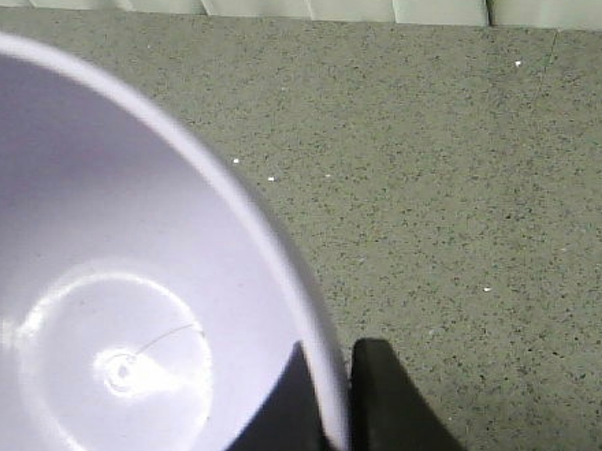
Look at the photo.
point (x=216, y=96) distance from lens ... 0.695 m
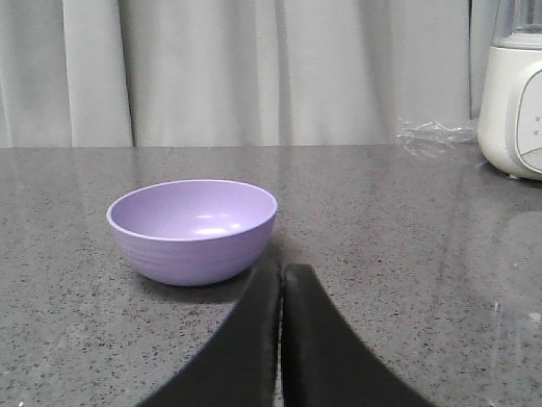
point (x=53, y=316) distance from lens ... 0.376 m
